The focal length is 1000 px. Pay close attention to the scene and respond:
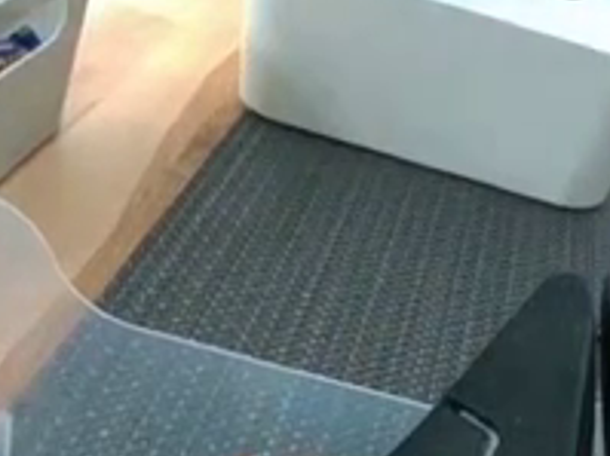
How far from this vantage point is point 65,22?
38.9cm

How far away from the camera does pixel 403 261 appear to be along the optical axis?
1.325ft

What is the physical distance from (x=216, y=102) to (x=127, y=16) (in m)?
0.090

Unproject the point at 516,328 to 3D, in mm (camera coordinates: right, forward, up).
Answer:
(19, 90, -9)

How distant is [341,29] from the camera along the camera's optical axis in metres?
0.430

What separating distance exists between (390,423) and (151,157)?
201 mm

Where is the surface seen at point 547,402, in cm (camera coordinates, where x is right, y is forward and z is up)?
(1.8, 7.3, -1.3)

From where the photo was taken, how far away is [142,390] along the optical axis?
0.993 ft

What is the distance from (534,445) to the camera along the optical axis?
0.221 feet

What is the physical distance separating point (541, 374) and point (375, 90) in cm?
37.4

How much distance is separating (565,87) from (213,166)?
154 millimetres

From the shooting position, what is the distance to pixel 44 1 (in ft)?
1.192

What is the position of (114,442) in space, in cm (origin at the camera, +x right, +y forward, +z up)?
(-4.9, 28.9, -5.7)

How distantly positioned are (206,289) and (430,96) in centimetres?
13.8

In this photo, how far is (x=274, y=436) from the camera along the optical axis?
296 millimetres

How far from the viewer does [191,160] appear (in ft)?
1.433

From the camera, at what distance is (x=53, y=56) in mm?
392
